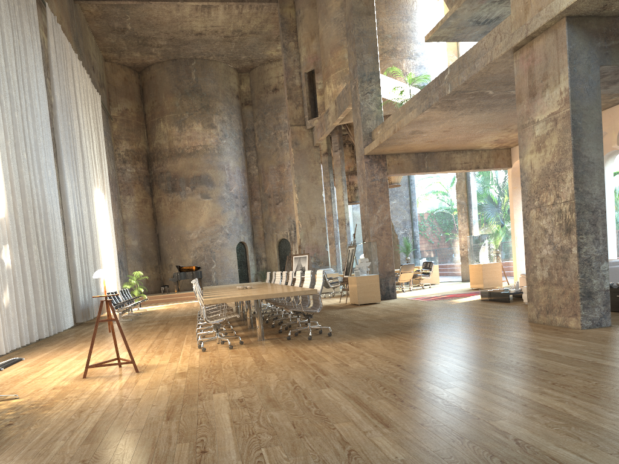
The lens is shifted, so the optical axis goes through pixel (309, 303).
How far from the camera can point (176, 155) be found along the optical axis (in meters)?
26.1

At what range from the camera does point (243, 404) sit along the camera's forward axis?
4453 millimetres

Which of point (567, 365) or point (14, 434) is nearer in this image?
point (14, 434)

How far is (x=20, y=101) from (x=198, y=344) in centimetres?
720

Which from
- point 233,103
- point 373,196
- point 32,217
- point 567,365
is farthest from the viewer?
point 233,103

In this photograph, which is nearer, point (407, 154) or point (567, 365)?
point (567, 365)

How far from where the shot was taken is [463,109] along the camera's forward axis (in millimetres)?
10306

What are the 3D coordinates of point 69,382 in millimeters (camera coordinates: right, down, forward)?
(-2770, 913, 6139)

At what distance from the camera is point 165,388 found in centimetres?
535

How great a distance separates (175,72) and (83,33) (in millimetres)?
6031

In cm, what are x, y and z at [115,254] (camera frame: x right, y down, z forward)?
(-776, -199, 2122)

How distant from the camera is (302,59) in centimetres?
2024

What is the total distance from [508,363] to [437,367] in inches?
26.7

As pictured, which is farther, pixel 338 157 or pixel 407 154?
pixel 338 157

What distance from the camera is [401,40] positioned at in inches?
660

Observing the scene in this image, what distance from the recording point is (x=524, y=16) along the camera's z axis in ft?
23.7

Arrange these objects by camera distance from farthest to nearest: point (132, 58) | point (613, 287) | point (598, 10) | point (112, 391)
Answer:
1. point (132, 58)
2. point (613, 287)
3. point (598, 10)
4. point (112, 391)

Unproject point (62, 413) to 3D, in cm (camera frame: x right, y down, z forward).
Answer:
(-218, 97, 468)

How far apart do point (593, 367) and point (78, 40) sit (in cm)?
2056

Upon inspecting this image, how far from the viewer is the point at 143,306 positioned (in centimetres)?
2179

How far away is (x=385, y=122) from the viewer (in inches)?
508

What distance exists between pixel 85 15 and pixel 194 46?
509cm

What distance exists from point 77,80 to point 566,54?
15.7 meters
